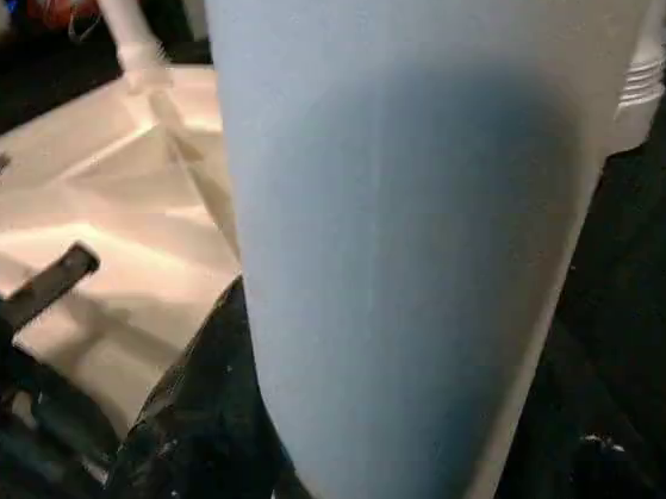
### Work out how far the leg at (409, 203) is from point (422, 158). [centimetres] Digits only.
0.5

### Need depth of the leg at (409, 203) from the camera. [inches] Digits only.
1.8

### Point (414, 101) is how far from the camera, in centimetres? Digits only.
4.2

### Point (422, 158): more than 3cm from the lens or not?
Yes

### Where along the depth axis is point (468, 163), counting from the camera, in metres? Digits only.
0.044

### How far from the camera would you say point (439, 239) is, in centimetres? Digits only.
4.8

